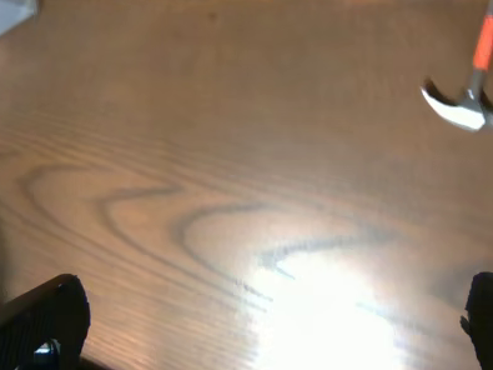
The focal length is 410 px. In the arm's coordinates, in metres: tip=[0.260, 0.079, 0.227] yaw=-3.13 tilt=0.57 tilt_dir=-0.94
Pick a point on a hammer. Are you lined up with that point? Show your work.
Hammer: pixel (468, 114)
Spot straight below the gripper: (376, 212)
Gap right in the image ≈ 0.065 m
Gap up in the image ≈ 0.074 m
Image right, in the arm's axes = (cos(yaw), sin(yaw)) = (cos(-3.13), sin(-3.13)) = (-1.000, -0.012)
Image up, in the arm's axes = (-sin(yaw), cos(yaw)) = (0.012, -1.000)
Move = gap right · image right + gap up · image up = 0.065 · (-1.000, -0.012) + 0.074 · (0.012, -1.000) = (-0.064, -0.075) m
Target = tip + move = (0.260, 0.079) + (-0.064, -0.075) = (0.196, 0.004) m
Distance to move = √((-0.064)² + (-0.075)²) = 0.099 m
Lined up (within 0.02 m)? 0.099 ≥ 0.02, so no
